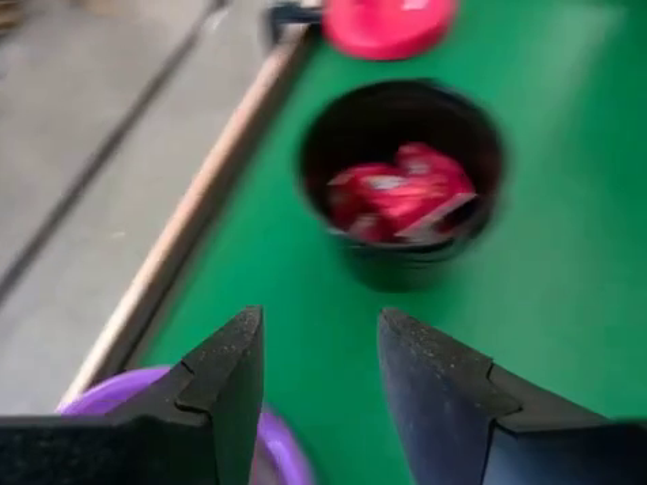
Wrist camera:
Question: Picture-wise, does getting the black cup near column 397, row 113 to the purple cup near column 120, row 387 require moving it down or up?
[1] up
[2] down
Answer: [2]

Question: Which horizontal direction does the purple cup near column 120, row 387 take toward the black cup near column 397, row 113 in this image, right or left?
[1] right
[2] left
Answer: [1]

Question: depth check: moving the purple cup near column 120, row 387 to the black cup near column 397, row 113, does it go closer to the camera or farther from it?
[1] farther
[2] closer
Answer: [1]

